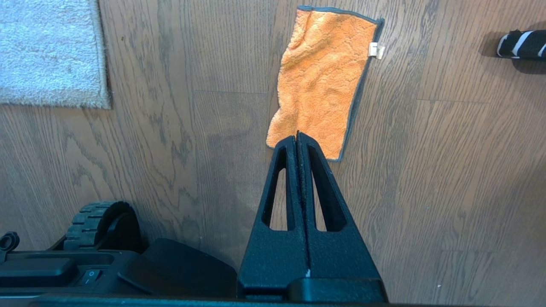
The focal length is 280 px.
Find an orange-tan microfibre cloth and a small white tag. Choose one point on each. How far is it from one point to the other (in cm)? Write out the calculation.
Orange-tan microfibre cloth: at (325, 56), depth ≈ 43.2 cm
Small white tag: at (376, 50), depth ≈ 42.0 cm
Gap across the image ≈ 7.7 cm
Depth gap = 43.2 − 42.0 = 1.2 cm
Distance = √(gap across the image² + depth gap²) = √(7.7² + 1.2²) = 7.8 cm
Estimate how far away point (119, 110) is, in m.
0.48
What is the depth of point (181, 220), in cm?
55.9
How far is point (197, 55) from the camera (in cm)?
44.5
